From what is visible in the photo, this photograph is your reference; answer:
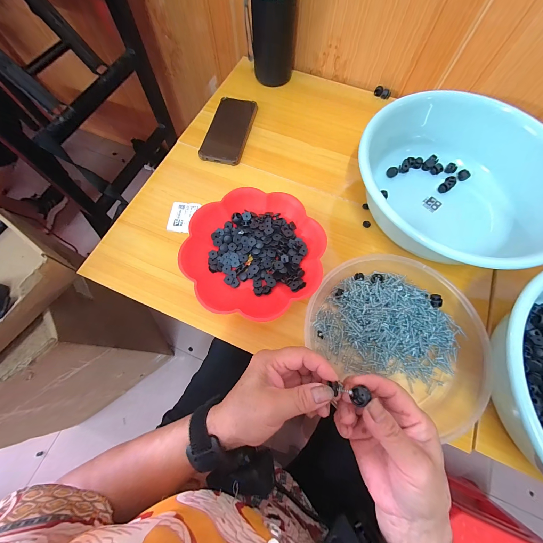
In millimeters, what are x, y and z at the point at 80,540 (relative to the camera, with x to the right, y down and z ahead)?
(-123, 173, 160)

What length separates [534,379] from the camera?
0.31m

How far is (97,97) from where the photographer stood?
56.4 cm

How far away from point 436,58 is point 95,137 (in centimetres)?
132.3

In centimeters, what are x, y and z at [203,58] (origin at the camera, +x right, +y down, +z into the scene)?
(-17.8, -56.1, 65.3)

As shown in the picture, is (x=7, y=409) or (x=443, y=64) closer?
(x=7, y=409)

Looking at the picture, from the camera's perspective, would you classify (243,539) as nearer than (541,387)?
Yes

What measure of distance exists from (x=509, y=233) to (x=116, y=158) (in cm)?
143.2

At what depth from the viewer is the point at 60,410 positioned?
55.9 centimetres

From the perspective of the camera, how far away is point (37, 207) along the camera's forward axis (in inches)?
38.98

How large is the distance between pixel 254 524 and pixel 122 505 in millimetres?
131

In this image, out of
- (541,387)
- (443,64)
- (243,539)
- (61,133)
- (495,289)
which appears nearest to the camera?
(243,539)

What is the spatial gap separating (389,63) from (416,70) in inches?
2.14

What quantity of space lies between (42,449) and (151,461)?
0.76 m

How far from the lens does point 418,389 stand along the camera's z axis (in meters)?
0.33

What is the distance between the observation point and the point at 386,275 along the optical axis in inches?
14.73

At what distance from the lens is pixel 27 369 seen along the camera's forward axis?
364 mm

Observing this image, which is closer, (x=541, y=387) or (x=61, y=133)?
(x=541, y=387)

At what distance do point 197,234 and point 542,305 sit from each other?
19.65 inches

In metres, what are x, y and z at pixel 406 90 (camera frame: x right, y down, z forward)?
(0.286, -0.384, 0.525)

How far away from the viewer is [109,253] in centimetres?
39.8

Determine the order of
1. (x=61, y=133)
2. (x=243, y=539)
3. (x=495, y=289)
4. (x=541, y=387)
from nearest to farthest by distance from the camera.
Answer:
(x=243, y=539), (x=541, y=387), (x=495, y=289), (x=61, y=133)

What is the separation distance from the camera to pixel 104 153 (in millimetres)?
1140
